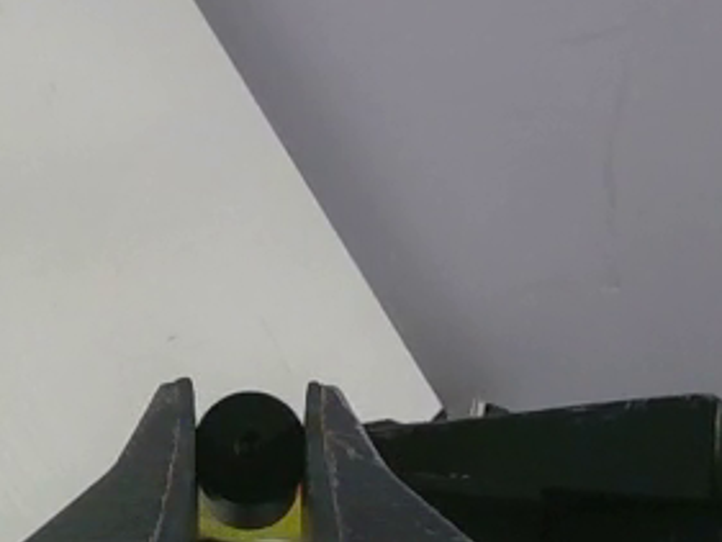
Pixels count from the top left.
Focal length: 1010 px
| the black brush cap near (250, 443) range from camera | 12.9 cm. |
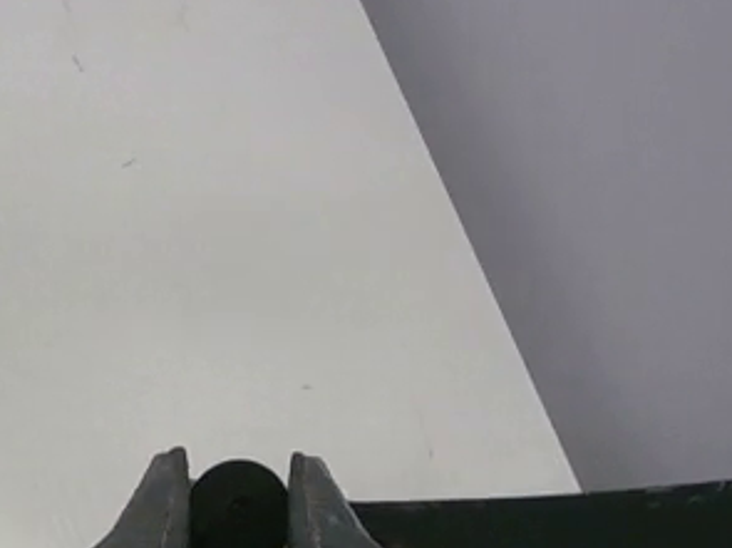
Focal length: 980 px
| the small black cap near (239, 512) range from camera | 13.4 cm. |
